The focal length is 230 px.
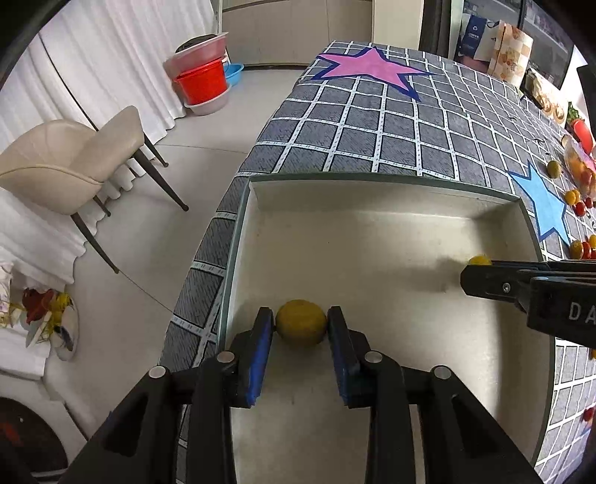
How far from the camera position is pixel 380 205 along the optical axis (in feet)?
0.494

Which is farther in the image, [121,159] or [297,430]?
[121,159]

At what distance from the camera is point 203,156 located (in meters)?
1.020

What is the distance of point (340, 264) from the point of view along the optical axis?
14.2 cm

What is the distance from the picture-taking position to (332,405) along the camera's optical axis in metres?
0.107

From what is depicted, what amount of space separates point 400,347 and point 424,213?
97 millimetres

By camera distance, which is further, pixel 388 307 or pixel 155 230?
pixel 155 230

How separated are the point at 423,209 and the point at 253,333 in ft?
0.461

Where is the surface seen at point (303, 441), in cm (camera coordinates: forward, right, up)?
(9.9, 0.2, -10.7)

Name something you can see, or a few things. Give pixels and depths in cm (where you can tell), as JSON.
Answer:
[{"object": "beige chair", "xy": [67, 164]}, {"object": "dull yellow-green round fruit", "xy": [301, 323], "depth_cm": 10.7}, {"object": "pink star", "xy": [369, 67], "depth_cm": 26.7}]

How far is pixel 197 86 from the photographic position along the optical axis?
1.009 m

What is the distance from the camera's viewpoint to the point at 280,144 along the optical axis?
196mm

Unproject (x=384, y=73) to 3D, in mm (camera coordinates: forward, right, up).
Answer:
(256, 131, 280)

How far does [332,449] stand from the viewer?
95mm

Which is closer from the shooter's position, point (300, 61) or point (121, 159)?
point (121, 159)

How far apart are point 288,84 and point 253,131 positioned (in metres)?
0.583

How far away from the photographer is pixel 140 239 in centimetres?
86.6

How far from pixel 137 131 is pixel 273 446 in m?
0.855
